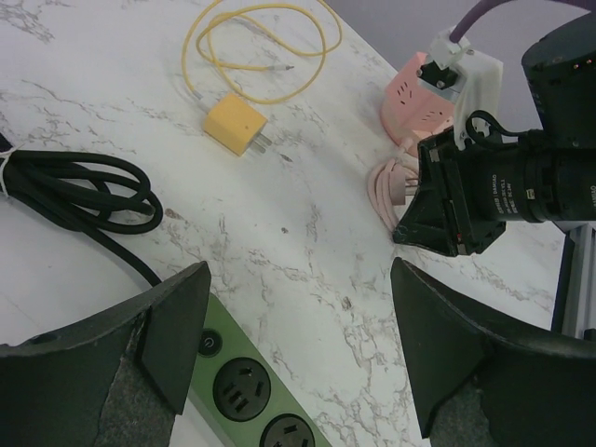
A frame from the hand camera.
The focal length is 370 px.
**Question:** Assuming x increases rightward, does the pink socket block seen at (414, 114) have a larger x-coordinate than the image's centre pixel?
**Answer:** Yes

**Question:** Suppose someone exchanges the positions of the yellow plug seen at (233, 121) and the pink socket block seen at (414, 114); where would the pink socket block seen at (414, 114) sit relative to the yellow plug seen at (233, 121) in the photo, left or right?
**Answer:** Left

